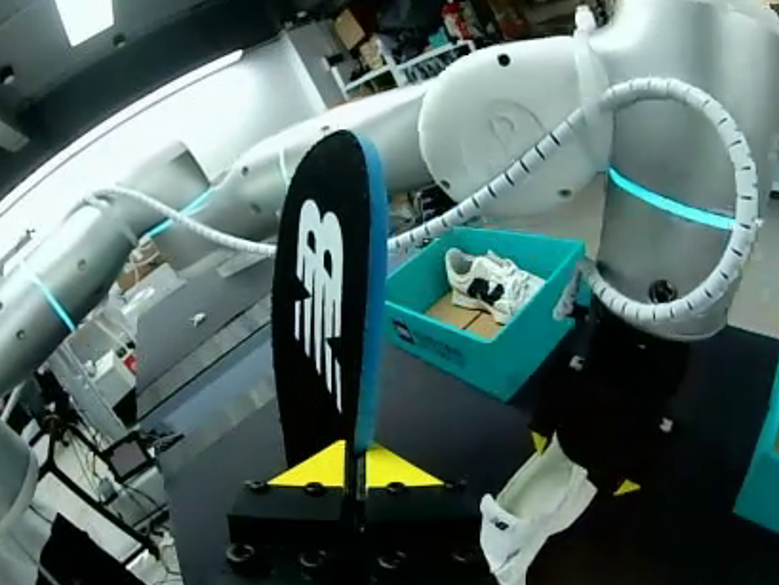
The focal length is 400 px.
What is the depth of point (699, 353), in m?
0.477
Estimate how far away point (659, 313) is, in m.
0.162
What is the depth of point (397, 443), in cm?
66.8
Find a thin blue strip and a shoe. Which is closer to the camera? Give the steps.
Thin blue strip: at (621, 180), depth ≈ 16.6 cm
Shoe: at (486, 282), depth ≈ 79.8 cm
Depths: 16.6 < 79.8
Closer: thin blue strip
